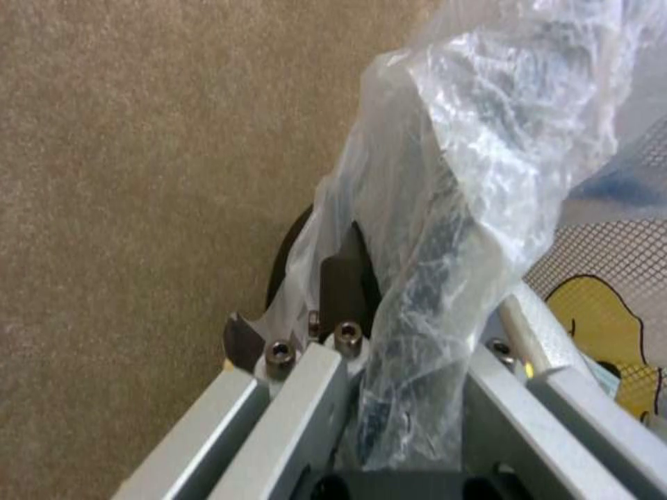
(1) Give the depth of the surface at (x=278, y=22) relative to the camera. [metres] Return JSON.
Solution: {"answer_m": 0.438}
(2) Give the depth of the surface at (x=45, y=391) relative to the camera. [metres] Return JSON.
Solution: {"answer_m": 0.290}
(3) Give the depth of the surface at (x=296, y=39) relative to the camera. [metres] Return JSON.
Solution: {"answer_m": 0.445}
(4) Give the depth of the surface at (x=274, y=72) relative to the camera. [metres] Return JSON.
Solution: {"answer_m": 0.425}
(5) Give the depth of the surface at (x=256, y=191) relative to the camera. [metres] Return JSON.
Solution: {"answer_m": 0.392}
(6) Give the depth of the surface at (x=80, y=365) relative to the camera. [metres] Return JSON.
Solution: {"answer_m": 0.303}
